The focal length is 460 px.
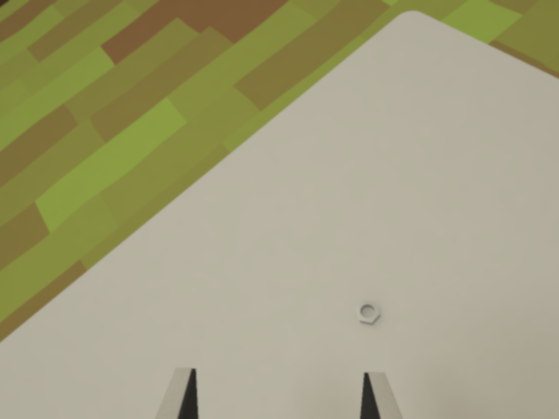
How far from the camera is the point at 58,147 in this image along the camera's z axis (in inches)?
17.07

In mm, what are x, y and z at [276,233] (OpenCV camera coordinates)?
(-2, 17, 324)

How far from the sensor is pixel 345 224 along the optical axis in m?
0.313

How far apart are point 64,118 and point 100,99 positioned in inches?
1.61

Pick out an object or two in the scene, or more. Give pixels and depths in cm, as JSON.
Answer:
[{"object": "nut", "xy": [366, 305], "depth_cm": 27.8}]

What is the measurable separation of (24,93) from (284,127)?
0.314 meters

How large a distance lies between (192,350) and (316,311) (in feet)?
0.282

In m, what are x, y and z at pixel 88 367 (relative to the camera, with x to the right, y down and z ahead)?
(-0.132, 0.110, 0.312)

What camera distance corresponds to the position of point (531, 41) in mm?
347

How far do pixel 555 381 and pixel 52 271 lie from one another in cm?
35.0

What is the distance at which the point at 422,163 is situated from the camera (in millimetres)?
320

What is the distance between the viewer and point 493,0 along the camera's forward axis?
0.376 metres

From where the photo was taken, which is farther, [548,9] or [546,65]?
[548,9]

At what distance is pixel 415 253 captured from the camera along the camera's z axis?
29.1cm

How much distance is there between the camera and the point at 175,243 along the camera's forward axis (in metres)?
0.343

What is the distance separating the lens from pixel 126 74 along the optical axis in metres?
0.460
